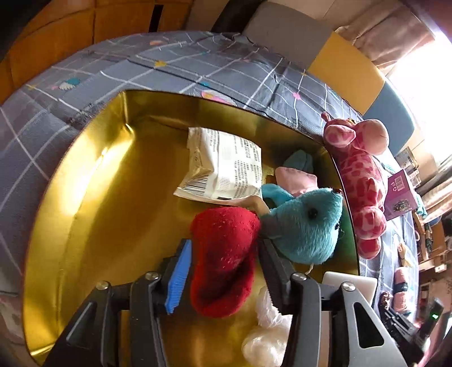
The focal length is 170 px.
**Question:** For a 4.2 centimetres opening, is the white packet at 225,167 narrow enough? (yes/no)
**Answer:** No.

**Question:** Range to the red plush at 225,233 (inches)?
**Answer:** It's 4.6 inches away.

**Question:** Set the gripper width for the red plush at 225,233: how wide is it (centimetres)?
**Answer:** That'd be about 4.4 centimetres.

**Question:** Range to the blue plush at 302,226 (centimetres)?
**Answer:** About 12.5 centimetres from the camera.

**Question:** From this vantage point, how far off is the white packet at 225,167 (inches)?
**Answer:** 5.8 inches from the camera.

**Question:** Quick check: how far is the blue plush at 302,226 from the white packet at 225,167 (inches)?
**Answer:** Somewhere around 3.1 inches.

